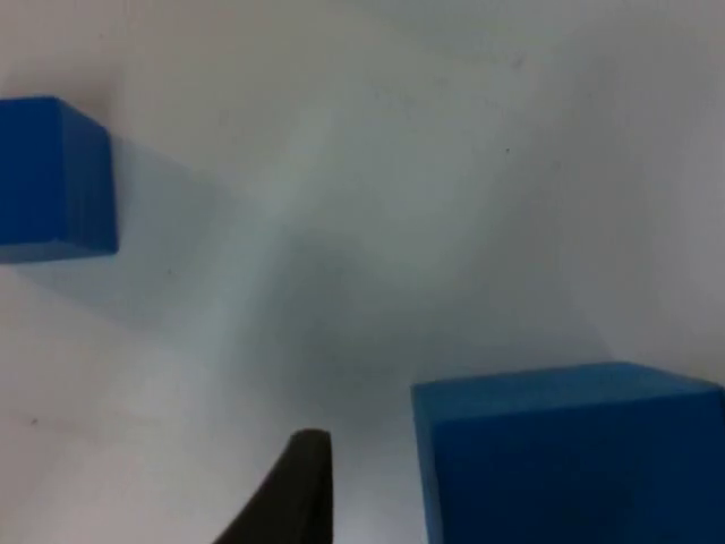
### I want to know how far the spot at (165, 194) is from the spot at (22, 394). (Unit: cm) No need to be exact. Digits only.
6

### Depth of the spot at (91, 393) from the viewer, in cm? No need to be exact. Digits only.
16

### Report the depth value at the spot at (22, 394). (Unit: cm) No need to be exact. Digits only.
16

### If you measured straight from the spot at (634, 291) to the spot at (253, 158) with a ruler, what would you get, in cm? No need to be exact. Digits only.
10

### depth of the spot at (692, 137)
(Unit: cm) No need to be exact. Digits only.
17

### How far is the spot at (692, 137) away from the spot at (723, 316), in cm? No need to be exact. Digits only.
4

### What's the depth of the spot at (253, 158) in this frame, in cm? No need to be exact. Digits only.
17

